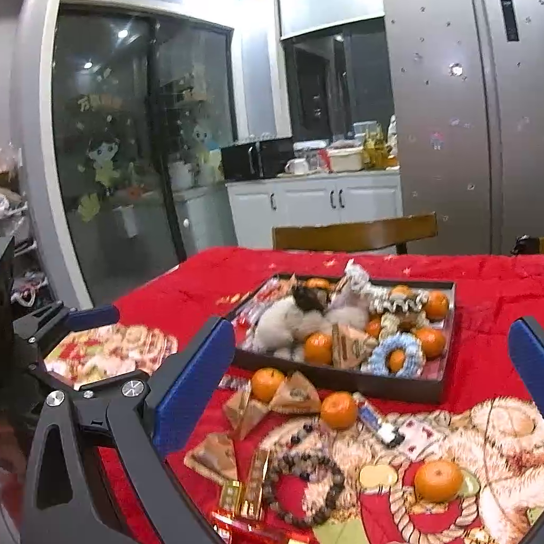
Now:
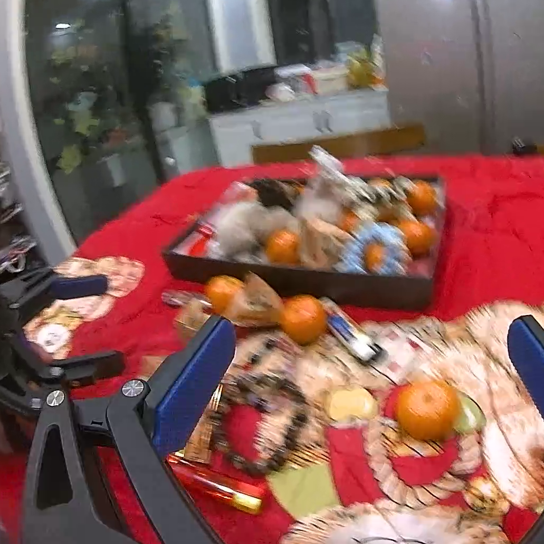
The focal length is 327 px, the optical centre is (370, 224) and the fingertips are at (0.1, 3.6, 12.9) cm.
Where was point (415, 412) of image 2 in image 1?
[428, 481]
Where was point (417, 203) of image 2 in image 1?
[431, 310]
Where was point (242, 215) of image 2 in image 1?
[281, 316]
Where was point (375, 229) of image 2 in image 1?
[396, 336]
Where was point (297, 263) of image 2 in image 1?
[331, 362]
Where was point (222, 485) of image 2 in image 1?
[275, 535]
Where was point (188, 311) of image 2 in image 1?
[234, 395]
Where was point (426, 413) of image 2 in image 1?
[436, 482]
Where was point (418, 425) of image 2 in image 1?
[430, 491]
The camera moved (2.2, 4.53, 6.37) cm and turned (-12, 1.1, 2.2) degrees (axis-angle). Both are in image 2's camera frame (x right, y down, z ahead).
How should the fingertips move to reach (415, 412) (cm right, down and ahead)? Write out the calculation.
Match in image 1: (428, 481)
Lens distortion: too large to triangulate
Depth ≈ 16.2 cm
Right of the camera ≈ 2.6 cm
Down from the camera ≈ 10.7 cm
From the fingertips = (right, down, depth) − fingertips = (2.6, 10.7, 16.2) − (0.1, 3.6, 12.9) = (2.5, 7.1, 3.3) cm
Between the fingers? no
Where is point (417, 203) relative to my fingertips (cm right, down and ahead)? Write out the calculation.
Match in image 1: (431, 310)
Lens distortion: too large to triangulate
Depth ≈ 37.6 cm
Right of the camera = (x − centre x) × depth ÷ focal length = (417 − 370) × 37.6 ÷ 327 = 5.4 cm
Down from the camera = (y − centre y) × depth ÷ focal length = (203 − 224) × 37.6 ÷ 327 = -2.4 cm
From the fingertips = (right, down, depth) − fingertips = (5.4, -2.4, 37.6) − (0.1, 3.6, 12.9) = (5.3, -6.0, 24.7) cm
Between the fingers? no
